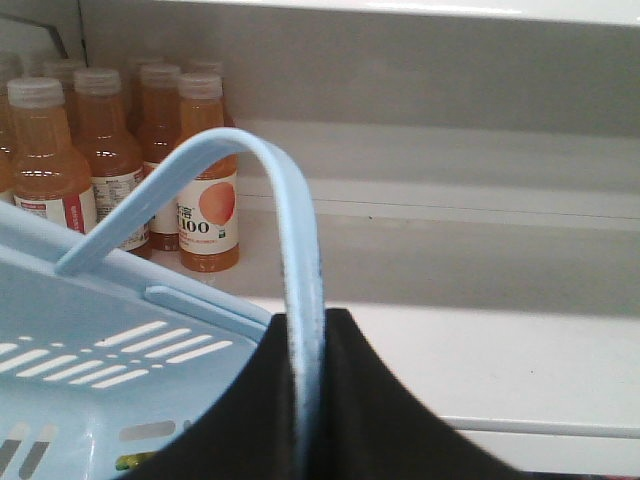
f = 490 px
Input: I wonder if the surface at [358, 302] is further away from the camera than the basket handle at [291, 231]. Yes or no?
Output: Yes.
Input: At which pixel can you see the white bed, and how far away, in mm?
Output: This image doesn't seem to have a white bed in it.
